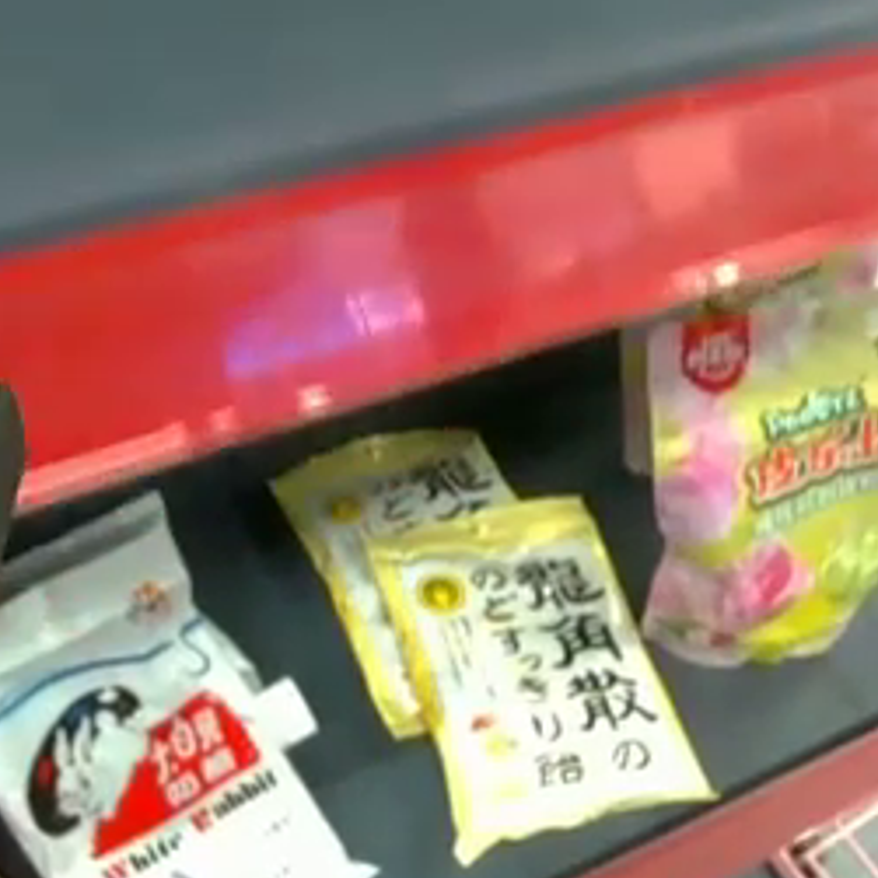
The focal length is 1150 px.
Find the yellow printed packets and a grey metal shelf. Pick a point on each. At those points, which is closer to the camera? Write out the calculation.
Yellow printed packets: pixel (547, 690), depth: about 58.0 cm
Grey metal shelf: pixel (320, 43), depth: about 22.4 cm
Depths: 22.4 < 58.0
Closer: grey metal shelf
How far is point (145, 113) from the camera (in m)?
0.206
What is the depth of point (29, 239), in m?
0.182
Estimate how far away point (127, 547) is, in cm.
58.1
